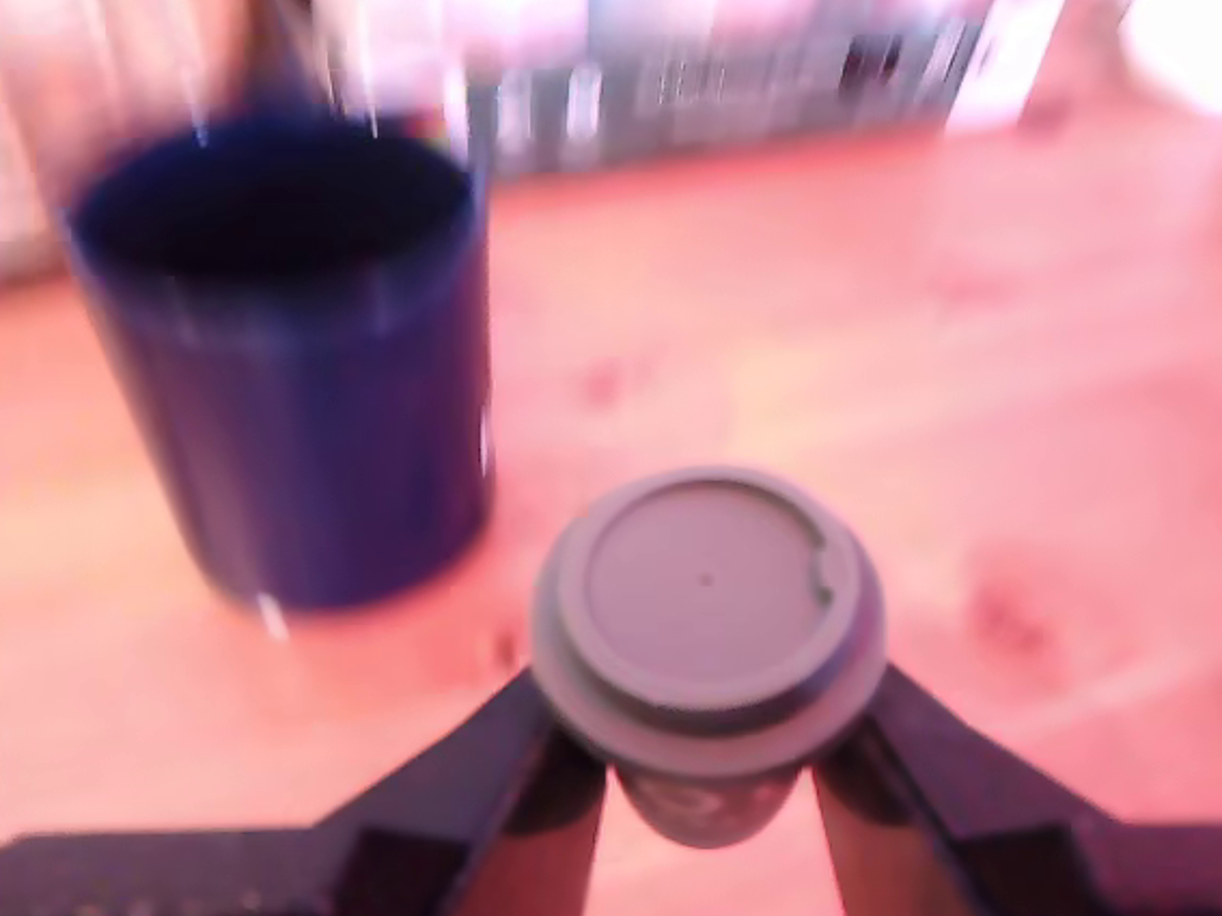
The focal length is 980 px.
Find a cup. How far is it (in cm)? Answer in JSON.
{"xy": [294, 358], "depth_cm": 17.7}
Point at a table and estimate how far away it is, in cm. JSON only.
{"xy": [1091, 438], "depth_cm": 30.9}
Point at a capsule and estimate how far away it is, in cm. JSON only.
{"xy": [710, 630], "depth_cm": 9.2}
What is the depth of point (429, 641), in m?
0.239
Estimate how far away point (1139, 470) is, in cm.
30.2
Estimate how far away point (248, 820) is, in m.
0.206
